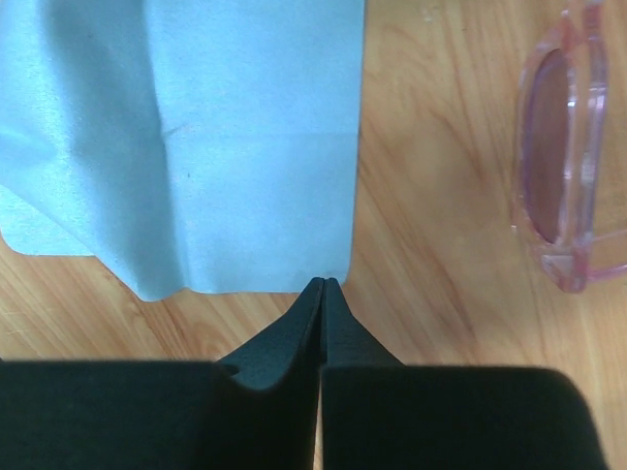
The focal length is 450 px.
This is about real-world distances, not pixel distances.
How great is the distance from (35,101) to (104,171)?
24 mm

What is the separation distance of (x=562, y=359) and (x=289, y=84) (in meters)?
0.15

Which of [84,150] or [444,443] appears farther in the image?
[84,150]

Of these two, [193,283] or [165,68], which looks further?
[193,283]

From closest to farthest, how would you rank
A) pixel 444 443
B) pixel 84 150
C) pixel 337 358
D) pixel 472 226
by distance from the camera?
pixel 444 443 → pixel 337 358 → pixel 84 150 → pixel 472 226

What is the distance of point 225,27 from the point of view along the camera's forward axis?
128 mm

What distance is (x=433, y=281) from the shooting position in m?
0.16

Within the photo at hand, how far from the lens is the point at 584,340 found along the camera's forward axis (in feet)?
0.54

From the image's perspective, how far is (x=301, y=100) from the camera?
0.13 metres

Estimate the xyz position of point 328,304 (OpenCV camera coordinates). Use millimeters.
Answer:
(4, 18, 116)

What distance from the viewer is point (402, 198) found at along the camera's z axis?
14.6 cm

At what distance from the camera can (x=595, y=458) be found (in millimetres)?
29

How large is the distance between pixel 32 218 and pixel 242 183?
7.1 centimetres

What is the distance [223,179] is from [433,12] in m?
0.08

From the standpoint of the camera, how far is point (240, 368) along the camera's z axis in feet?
0.25

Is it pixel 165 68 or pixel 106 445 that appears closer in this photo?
pixel 106 445

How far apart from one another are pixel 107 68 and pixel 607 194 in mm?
160

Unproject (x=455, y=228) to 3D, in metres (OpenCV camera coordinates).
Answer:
(0.048, -0.002, 0.149)

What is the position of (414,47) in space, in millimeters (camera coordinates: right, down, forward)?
(30, -55, 128)

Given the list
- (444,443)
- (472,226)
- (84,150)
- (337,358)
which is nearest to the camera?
(444,443)

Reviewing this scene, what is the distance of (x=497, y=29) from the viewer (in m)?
0.12

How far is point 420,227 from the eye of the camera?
0.489ft

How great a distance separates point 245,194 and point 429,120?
0.06 meters
